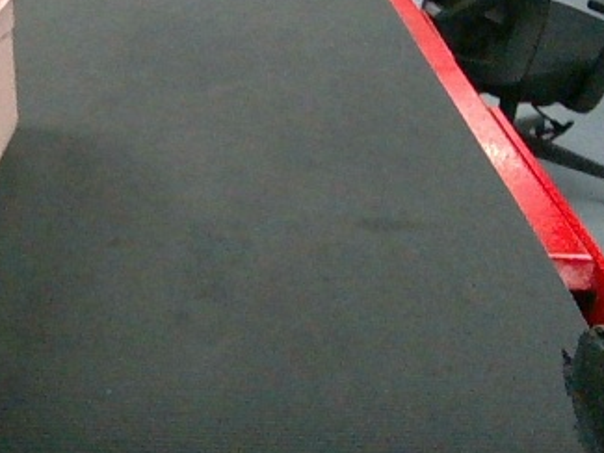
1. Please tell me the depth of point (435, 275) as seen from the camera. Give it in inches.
Approximately 18.7 in.
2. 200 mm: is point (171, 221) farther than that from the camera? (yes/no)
Yes.
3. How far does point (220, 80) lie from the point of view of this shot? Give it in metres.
Approximately 0.704 m.
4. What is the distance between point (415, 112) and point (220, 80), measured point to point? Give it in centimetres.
Approximately 18.4 cm.
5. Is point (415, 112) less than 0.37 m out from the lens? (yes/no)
No.
